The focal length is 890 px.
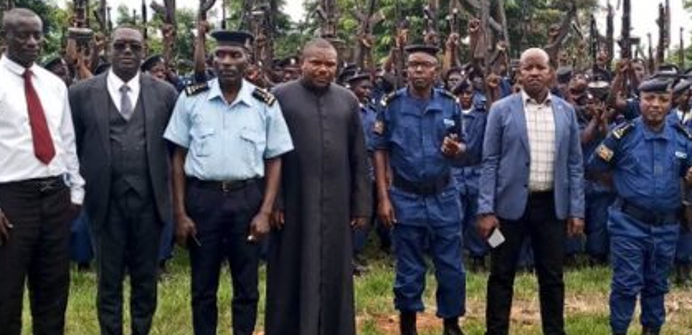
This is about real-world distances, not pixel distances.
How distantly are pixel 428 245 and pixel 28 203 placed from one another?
2493 millimetres

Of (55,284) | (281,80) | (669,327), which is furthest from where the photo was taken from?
(281,80)

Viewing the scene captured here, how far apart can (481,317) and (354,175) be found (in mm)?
1854

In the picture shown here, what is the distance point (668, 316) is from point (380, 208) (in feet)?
8.92

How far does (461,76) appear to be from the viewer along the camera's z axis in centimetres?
926

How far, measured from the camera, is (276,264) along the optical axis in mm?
5581

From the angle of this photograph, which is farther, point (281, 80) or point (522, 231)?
point (281, 80)

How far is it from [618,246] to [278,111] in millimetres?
2207

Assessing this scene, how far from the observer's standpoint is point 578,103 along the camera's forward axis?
28.5 ft

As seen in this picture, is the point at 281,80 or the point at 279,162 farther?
the point at 281,80

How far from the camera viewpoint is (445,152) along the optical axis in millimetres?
5603

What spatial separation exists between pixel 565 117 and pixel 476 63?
191 inches

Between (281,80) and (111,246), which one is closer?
(111,246)

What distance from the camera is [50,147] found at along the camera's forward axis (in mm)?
4799

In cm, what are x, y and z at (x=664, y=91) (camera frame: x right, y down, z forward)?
(196, -47, 533)

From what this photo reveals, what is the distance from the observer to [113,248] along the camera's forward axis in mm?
5405

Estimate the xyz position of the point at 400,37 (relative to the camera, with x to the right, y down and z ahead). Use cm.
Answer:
(62, -147, 1004)

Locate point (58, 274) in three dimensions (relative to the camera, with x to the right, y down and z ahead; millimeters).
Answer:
(-1511, 571, 4999)

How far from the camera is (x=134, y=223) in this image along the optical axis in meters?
5.37

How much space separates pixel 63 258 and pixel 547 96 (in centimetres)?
294

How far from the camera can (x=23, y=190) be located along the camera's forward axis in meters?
4.75

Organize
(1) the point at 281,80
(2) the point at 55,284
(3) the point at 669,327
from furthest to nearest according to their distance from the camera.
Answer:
(1) the point at 281,80 → (3) the point at 669,327 → (2) the point at 55,284

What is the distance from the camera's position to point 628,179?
17.5 ft
